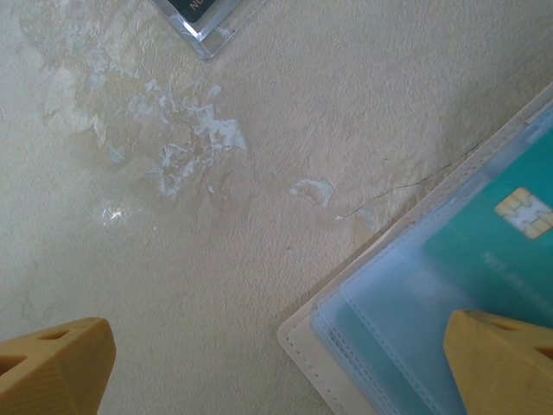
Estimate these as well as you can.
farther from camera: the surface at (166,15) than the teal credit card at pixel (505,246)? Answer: Yes
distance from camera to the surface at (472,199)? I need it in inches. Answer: It's 4.0 in away.
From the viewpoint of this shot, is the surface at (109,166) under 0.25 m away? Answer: Yes
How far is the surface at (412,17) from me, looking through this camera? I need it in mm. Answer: Roughly 114 mm.
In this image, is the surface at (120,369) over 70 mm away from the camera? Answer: Yes
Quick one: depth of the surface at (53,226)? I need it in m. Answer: 0.156 m, roughly.
